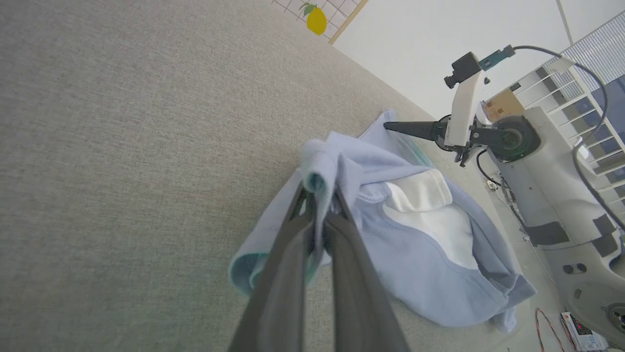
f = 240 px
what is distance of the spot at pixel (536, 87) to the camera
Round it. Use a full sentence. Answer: The distance from the camera to the spot at pixel (536, 87) is 270 cm.
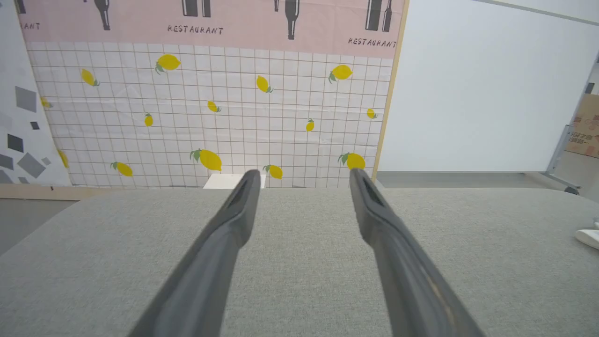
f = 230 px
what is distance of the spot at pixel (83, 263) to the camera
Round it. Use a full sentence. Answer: The distance from the camera to the spot at pixel (83, 263) is 24 cm.
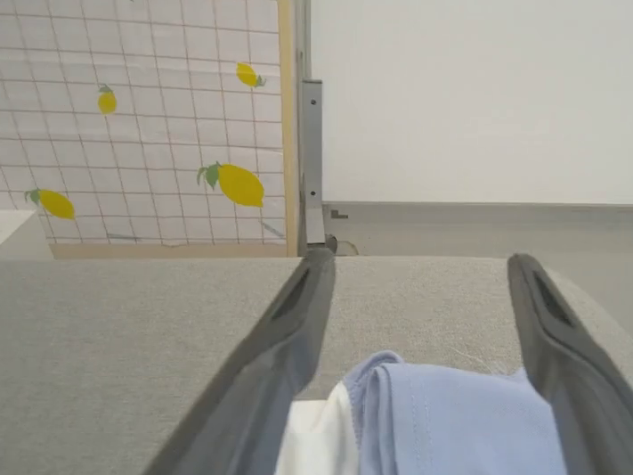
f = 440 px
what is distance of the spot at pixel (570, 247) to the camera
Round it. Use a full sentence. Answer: The distance from the camera to the spot at pixel (570, 247) is 111 cm.
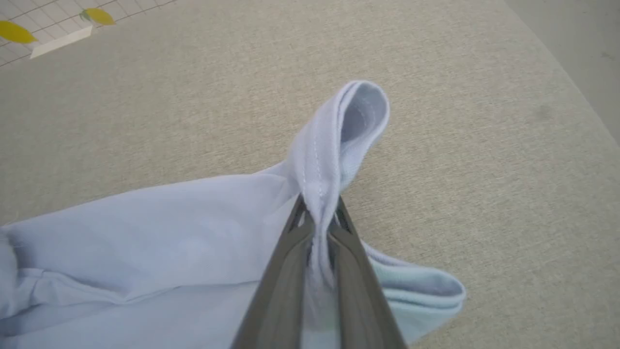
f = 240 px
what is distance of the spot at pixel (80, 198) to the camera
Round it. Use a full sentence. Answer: The distance from the camera to the spot at pixel (80, 198) is 19 cm.
